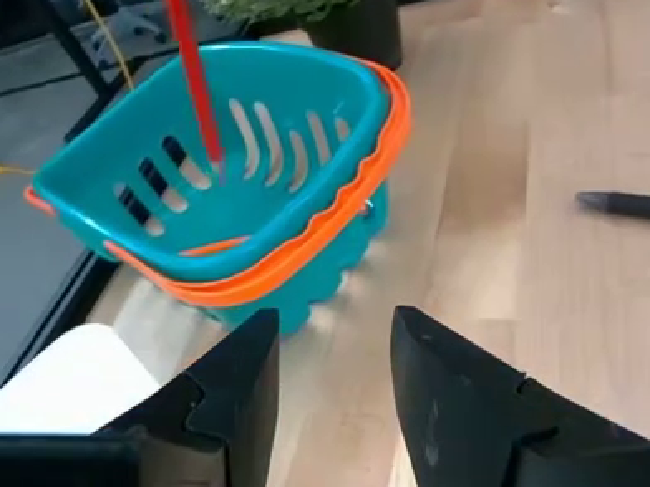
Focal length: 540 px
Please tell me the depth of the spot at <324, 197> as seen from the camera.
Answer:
24.5 centimetres
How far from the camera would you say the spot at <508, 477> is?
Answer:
6.4 centimetres
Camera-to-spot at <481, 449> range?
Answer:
7.0 centimetres
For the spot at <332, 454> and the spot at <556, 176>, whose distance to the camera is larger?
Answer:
the spot at <556, 176>
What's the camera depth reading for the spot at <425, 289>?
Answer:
29.9 centimetres
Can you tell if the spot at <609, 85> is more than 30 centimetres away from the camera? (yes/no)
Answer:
yes
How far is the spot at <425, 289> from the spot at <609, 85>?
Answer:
19.3 centimetres
